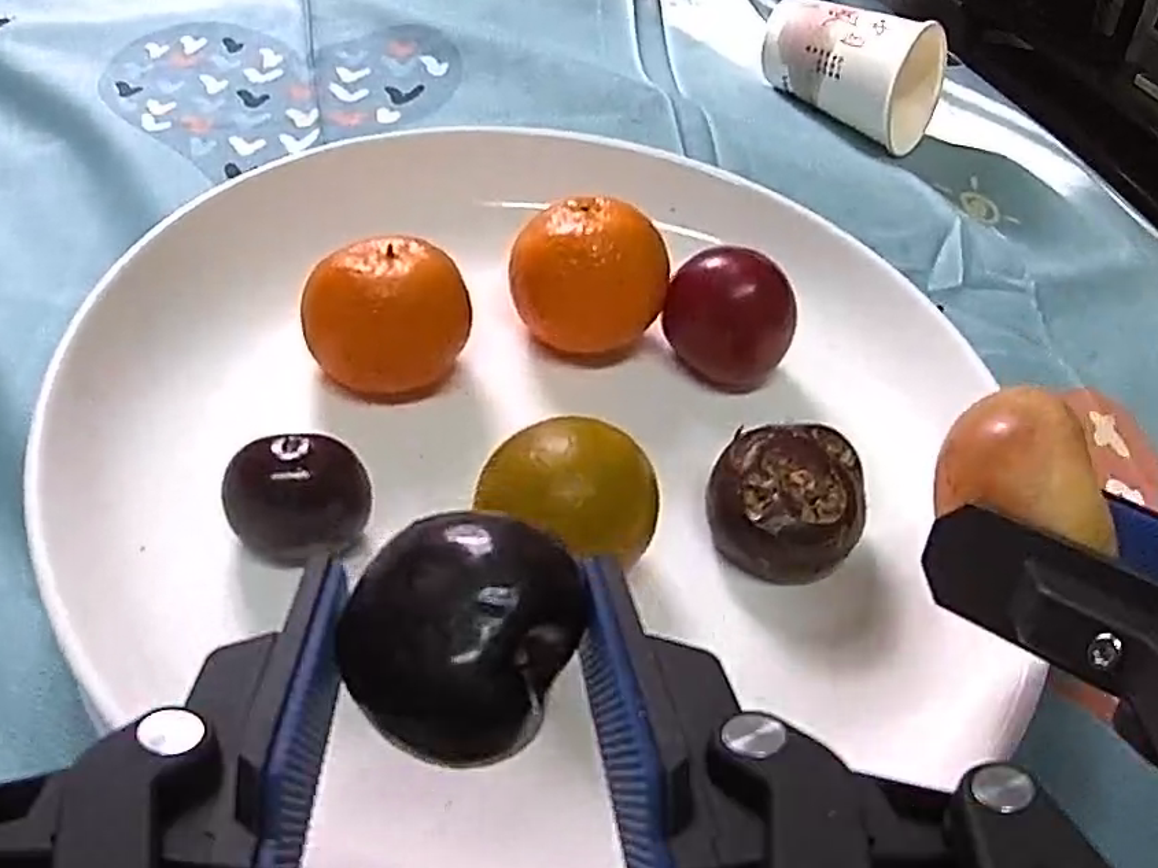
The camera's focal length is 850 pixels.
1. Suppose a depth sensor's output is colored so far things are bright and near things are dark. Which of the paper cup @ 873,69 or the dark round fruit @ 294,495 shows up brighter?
the paper cup
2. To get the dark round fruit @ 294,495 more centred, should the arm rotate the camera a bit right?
no
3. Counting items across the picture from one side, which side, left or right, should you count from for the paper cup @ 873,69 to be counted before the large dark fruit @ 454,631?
right
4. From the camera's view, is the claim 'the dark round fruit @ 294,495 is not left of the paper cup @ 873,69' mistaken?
yes
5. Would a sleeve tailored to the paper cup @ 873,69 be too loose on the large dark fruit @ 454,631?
yes
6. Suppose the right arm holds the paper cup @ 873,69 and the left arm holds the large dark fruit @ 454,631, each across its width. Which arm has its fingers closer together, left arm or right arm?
left arm
